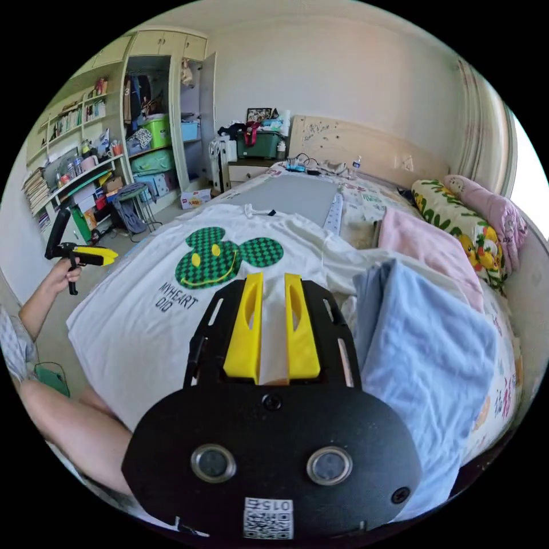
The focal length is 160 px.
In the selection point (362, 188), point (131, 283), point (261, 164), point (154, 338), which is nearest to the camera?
point (154, 338)

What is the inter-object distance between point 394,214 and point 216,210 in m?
0.811

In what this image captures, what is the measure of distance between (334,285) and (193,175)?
3668 mm

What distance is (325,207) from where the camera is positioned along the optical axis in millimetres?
803

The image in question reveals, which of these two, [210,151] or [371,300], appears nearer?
[371,300]

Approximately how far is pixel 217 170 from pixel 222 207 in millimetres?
1946

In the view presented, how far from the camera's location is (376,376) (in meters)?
0.140

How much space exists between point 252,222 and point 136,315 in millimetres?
526

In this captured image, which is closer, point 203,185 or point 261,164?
point 261,164

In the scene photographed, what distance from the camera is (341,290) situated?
0.399 meters

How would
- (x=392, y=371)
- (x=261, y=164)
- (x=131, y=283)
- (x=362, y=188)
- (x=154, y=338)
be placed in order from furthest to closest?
(x=261, y=164) → (x=362, y=188) → (x=131, y=283) → (x=154, y=338) → (x=392, y=371)

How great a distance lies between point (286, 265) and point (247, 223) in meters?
0.288

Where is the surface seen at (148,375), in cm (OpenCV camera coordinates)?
(-25.5, 18.9, 22.8)

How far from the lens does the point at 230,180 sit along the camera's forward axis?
202.6 cm

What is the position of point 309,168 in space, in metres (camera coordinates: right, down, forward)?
(0.386, -1.282, 1.589)

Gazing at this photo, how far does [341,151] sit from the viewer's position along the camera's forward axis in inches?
67.60

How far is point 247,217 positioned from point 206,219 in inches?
7.45

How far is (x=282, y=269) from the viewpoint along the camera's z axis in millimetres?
440

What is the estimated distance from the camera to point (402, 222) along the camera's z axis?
0.509m

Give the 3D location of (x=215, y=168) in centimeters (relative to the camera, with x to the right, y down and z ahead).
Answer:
(-91.1, -167.8, 201.1)

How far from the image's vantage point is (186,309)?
0.344 meters

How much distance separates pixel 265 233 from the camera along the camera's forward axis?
0.577m

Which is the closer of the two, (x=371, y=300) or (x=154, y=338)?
(x=371, y=300)
